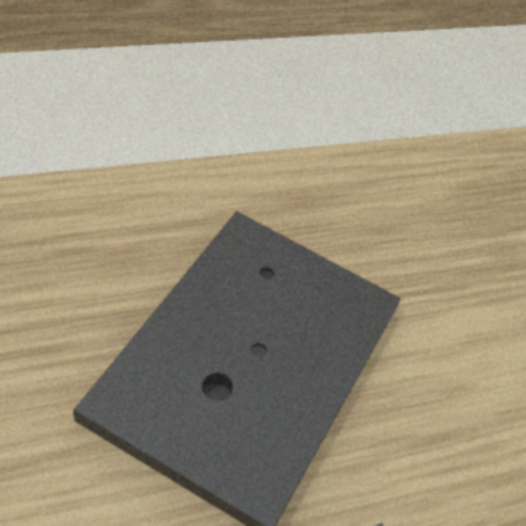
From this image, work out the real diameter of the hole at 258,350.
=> 1.0 cm.
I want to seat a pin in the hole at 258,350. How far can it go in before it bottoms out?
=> 0.3 cm.
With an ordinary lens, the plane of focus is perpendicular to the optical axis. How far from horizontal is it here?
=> 38 degrees.
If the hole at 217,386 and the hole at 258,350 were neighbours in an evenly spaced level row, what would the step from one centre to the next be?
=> 3.3 cm.
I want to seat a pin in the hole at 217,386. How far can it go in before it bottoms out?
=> 1.2 cm.
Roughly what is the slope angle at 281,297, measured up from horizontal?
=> 0 degrees.
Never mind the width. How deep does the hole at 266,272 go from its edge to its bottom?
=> 0.4 cm.
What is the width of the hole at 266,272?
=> 0.9 cm.
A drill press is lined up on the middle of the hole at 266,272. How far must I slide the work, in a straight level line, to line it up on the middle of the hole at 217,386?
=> 8.4 cm.
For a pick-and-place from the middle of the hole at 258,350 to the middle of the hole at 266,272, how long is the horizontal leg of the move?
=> 5.5 cm.
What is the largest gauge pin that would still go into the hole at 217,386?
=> 1.7 cm.
